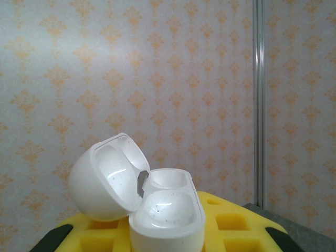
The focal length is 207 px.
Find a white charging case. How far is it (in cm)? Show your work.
Position in the image: (165, 215)
Edges: (83, 154), (203, 242)
Size in the image = √((203 - 83)² + (242 - 154)²) = 149 px
True size ≈ 4.4 cm
Depth = focal length × true size / size in the image = 207 × 4.4 / 149 = 6.1 cm
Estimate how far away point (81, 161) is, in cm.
6.2
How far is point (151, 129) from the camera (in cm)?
66.3
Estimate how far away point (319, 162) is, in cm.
72.3
